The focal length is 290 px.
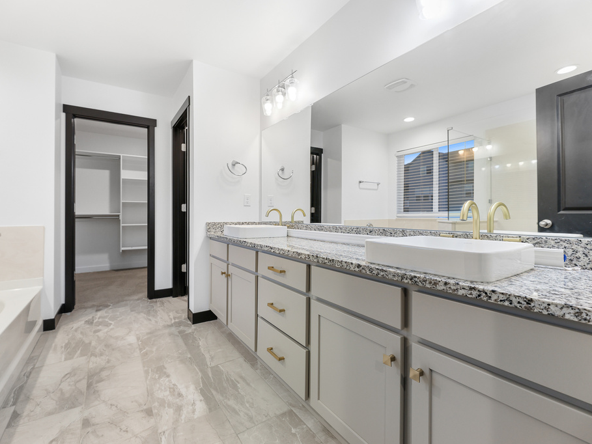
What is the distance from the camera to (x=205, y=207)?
2717 millimetres

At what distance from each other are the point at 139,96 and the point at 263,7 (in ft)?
6.96

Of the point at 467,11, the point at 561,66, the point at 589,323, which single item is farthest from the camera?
the point at 467,11

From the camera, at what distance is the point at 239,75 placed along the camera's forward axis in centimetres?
293

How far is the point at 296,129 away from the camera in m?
2.47

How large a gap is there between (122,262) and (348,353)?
5.19 m

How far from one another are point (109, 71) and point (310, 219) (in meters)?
2.59

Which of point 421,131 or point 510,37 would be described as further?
point 421,131

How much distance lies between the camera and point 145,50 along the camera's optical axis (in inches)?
98.8

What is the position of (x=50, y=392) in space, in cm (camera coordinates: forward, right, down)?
(159, -141, 98)

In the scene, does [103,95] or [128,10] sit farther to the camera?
[103,95]

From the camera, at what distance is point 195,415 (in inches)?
56.4

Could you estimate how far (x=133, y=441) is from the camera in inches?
49.7

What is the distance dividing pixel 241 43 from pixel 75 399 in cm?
275

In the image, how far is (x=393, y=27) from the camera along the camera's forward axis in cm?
166

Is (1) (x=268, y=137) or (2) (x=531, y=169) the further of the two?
(1) (x=268, y=137)

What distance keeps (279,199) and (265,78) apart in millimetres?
1301

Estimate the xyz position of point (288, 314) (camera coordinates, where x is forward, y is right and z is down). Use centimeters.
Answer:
(149, -4, 48)

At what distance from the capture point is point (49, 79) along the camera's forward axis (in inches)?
98.3

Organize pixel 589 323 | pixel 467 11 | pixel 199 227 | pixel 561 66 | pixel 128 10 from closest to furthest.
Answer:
1. pixel 589 323
2. pixel 561 66
3. pixel 467 11
4. pixel 128 10
5. pixel 199 227

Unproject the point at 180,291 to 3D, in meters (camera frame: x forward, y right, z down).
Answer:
(3.48, -1.44, 0.87)

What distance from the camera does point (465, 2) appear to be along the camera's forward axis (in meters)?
1.33

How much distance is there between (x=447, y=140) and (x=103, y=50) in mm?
2914
